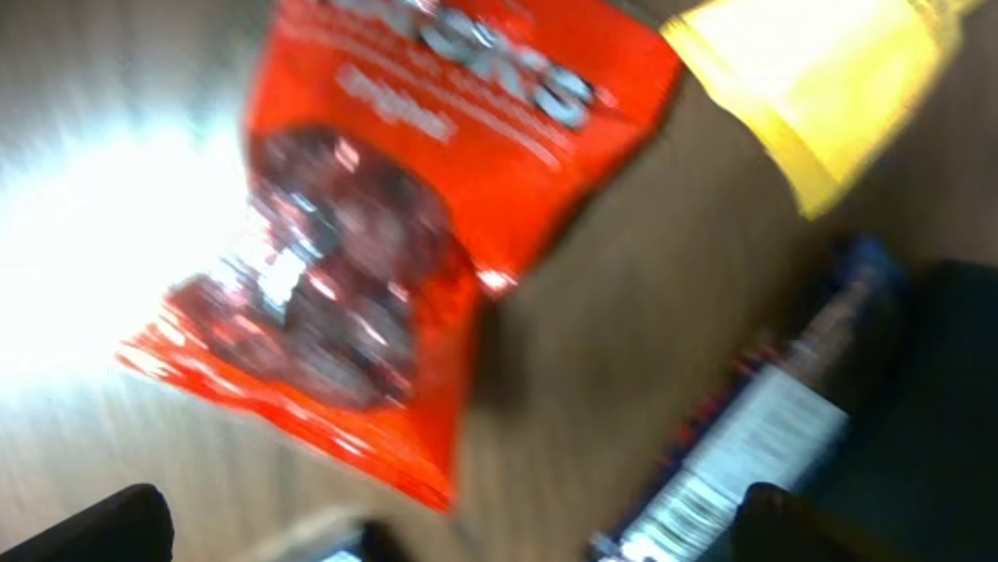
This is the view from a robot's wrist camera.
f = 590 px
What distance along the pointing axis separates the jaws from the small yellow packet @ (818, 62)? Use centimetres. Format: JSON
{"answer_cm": 9.3}

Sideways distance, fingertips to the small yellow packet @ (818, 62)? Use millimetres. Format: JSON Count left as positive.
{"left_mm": -96}

